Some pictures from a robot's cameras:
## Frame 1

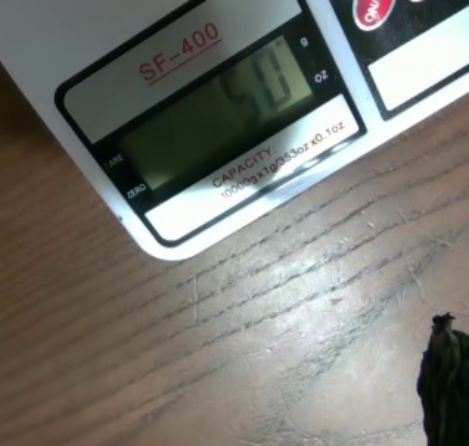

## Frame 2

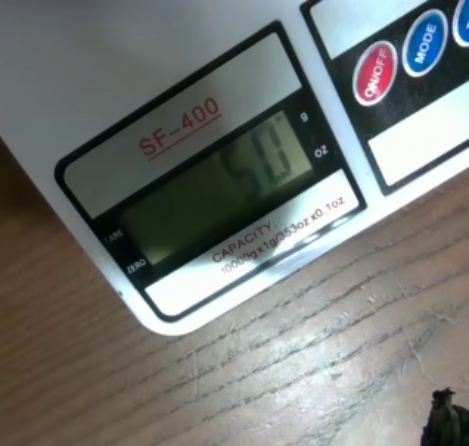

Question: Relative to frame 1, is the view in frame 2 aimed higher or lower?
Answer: Higher.

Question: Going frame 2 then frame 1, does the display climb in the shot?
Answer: Yes.

